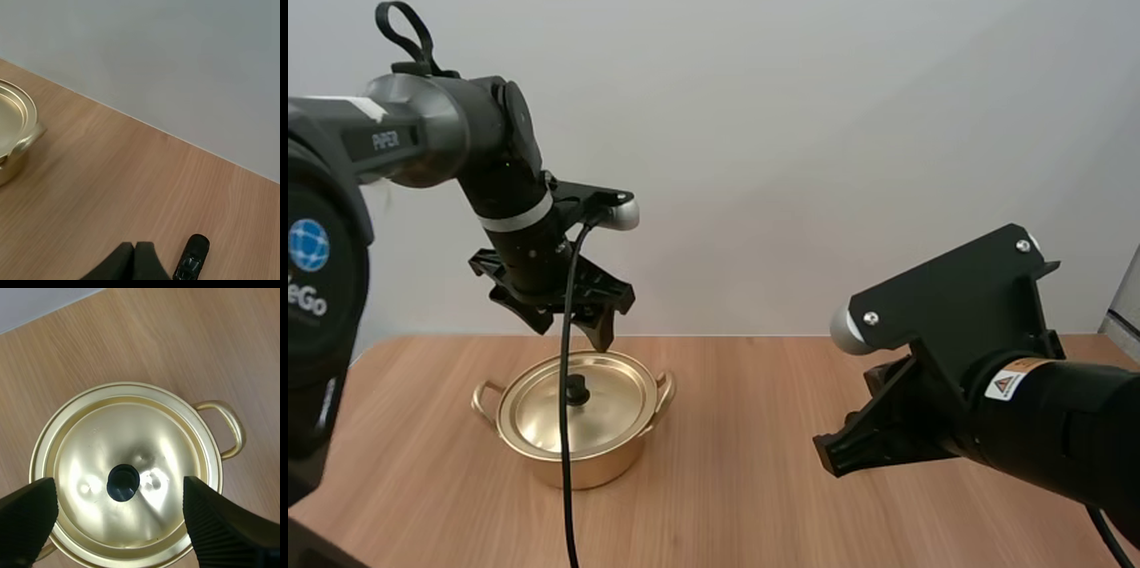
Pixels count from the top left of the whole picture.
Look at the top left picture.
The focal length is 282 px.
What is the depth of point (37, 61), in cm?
48.5
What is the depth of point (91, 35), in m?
0.413
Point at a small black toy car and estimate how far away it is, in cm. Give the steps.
Position in the image: (191, 269)
Edge pixels: (180, 256), (202, 265)
Apparent size = √((202 − 180)² + (265 − 256)²) = 24 px
Actual size ≈ 2.8 cm
Depth = focal length × actual size ÷ apparent size = 282 × 2.8 ÷ 24 = 32.9 cm
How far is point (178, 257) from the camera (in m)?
0.345
